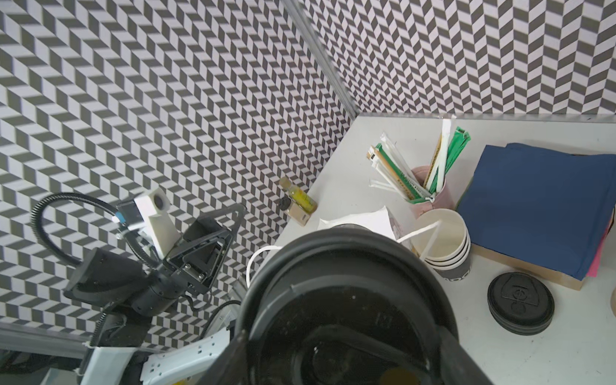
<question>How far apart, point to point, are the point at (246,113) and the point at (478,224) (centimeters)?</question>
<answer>65.5 centimeters</answer>
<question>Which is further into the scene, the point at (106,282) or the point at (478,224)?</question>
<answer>the point at (478,224)</answer>
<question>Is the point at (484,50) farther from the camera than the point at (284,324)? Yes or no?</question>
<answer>yes</answer>
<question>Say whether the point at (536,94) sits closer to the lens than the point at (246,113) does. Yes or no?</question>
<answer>yes</answer>
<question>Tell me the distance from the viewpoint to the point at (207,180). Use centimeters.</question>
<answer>74.0 centimeters</answer>
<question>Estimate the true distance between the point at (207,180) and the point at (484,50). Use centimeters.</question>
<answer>74.1 centimeters</answer>
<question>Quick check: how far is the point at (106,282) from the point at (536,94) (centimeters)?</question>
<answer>83.9 centimeters</answer>
